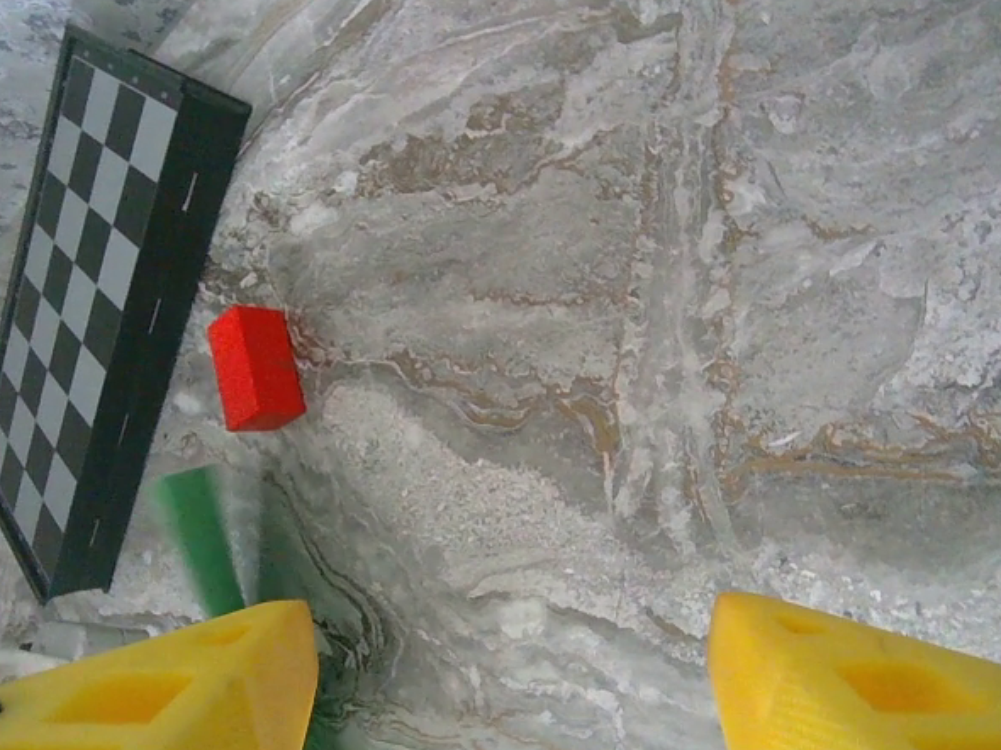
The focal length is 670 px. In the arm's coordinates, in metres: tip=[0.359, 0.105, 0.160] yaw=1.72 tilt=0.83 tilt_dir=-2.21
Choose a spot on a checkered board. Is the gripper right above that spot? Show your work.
Checkered board: at (139, 145)
Where the gripper would land: (789, 527)
Gap right in the picture ≈ -0.333 m
Gap up in the picture ≈ 0.206 m
Picture right, in the arm's axes = (cos(yaw), sin(yaw)) = (cos(1.72), sin(1.72)) = (-0.149, 0.989)
Picture up, in the arm's axes = (-sin(yaw), cos(yaw)) = (-0.989, -0.149)
Move = gap right × picture right + gap up × picture up = -0.333 × (-0.149, 0.989) + 0.206 × (-0.989, -0.149) = (-0.154, -0.360) m
Target = tip + move = (0.359, 0.105) + (-0.154, -0.360) = (0.205, -0.255) m
Length of the move = √((-0.154)² + (-0.360)²) = 0.392 m
Lined up (within 0.02 m)? 0.392 ≥ 0.02, so no
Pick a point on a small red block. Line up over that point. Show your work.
Small red block: at (250, 336)
Where the gripper would land: (789, 527)
Gap right in the picture ≈ -0.248 m
Gap up in the picture ≈ 0.085 m
Picture right, in the arm's axes = (cos(yaw), sin(yaw)) = (cos(1.72), sin(1.72)) = (-0.149, 0.989)
Picture up, in the arm's axes = (-sin(yaw), cos(yaw)) = (-0.989, -0.149)
Move = gap right × picture right + gap up × picture up = -0.248 × (-0.149, 0.989) + 0.085 × (-0.989, -0.149) = (-0.047, -0.258) m
Target = tip + move = (0.359, 0.105) + (-0.047, -0.258) = (0.312, -0.153) m
Length of the move = √((-0.047)² + (-0.258)²) = 0.262 m
Lined up already (within 0.02 m)? 0.262 ≥ 0.02, so no
